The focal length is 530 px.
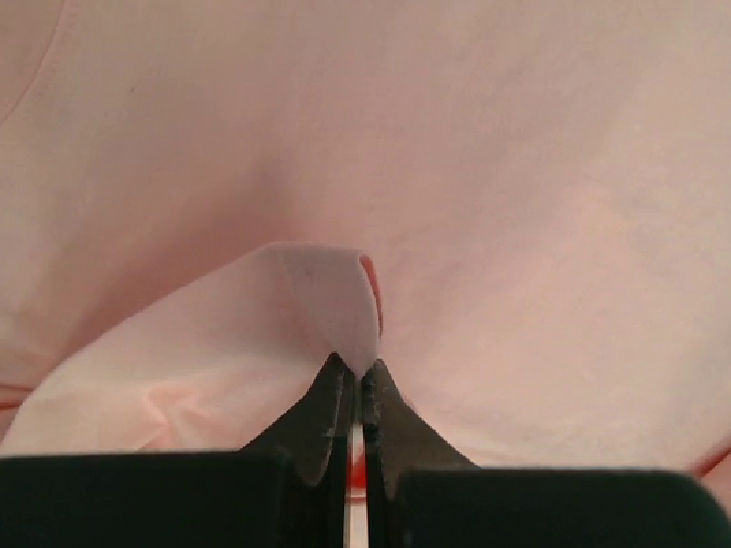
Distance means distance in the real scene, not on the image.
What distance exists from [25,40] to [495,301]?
19.3 cm

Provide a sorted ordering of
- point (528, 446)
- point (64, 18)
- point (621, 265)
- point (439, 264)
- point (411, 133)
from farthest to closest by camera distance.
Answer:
point (528, 446) → point (621, 265) → point (439, 264) → point (411, 133) → point (64, 18)

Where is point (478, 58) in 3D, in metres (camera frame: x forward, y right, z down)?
(0.191, 0.040, -0.076)

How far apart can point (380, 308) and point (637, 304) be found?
0.139 m

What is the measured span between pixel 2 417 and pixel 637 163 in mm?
271

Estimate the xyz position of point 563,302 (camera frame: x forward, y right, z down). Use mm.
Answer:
(251, 94, 14)

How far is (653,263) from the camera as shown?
0.841 ft

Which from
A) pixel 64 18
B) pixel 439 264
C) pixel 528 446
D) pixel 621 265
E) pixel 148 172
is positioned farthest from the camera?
pixel 528 446

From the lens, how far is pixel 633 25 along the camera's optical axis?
20.3 centimetres

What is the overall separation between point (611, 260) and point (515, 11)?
0.121 m

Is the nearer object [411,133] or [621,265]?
[411,133]

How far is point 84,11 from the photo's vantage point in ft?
0.504

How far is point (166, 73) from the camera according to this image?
16.5cm

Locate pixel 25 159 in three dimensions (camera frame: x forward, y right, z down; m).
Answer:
(0.162, -0.103, -0.035)

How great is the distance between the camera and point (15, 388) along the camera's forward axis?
7.48 inches

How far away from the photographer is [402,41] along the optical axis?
182 millimetres

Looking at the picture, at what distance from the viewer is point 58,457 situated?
0.034 m

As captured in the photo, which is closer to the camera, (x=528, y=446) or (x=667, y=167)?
(x=667, y=167)

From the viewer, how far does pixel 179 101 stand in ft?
0.556

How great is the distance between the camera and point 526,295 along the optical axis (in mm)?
243

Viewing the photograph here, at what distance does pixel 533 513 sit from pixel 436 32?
0.181m

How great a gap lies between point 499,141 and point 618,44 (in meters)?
0.057
